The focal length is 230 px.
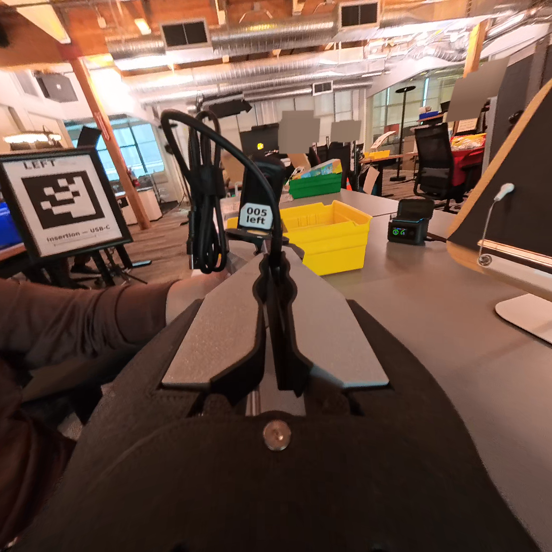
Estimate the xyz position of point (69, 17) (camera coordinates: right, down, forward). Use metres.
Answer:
(-3.119, -3.904, 3.492)

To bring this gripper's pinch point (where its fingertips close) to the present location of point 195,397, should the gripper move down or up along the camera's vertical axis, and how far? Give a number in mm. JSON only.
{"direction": "down", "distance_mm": 46}

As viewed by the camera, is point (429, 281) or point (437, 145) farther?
point (437, 145)

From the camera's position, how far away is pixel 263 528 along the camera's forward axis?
0.126 ft

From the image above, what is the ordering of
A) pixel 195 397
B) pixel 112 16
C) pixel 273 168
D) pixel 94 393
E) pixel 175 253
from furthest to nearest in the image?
pixel 112 16
pixel 175 253
pixel 94 393
pixel 273 168
pixel 195 397

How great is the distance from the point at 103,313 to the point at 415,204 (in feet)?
2.17

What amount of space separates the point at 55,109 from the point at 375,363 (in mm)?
7293

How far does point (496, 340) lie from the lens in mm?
266

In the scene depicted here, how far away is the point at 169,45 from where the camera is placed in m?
3.38

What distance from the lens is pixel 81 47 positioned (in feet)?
11.98

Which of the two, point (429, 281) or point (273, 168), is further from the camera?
point (429, 281)

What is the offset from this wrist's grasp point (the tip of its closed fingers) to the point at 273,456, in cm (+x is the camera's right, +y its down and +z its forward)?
(0.0, 5.0, -10.6)

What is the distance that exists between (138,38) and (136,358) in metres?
5.19

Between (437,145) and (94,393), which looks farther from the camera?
(437,145)

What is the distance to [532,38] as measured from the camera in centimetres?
446.2

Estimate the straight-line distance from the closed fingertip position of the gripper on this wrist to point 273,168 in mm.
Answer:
138

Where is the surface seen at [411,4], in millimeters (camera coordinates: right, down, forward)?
(2201, -4419, 3769)

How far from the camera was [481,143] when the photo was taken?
7.356ft

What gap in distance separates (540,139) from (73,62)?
5958mm

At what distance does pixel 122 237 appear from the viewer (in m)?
0.73

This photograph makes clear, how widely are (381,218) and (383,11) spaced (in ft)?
17.17

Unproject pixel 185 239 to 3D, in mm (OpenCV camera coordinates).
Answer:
(-1490, -595, 3792)

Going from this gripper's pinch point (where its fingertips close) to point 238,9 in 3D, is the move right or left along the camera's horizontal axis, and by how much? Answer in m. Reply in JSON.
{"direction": "left", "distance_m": 0.625}

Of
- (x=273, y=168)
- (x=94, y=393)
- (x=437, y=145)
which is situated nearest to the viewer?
(x=273, y=168)

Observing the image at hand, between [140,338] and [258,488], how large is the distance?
15.64 inches

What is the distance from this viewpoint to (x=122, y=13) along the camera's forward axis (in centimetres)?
342.3

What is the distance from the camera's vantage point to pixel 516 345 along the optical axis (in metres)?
0.26
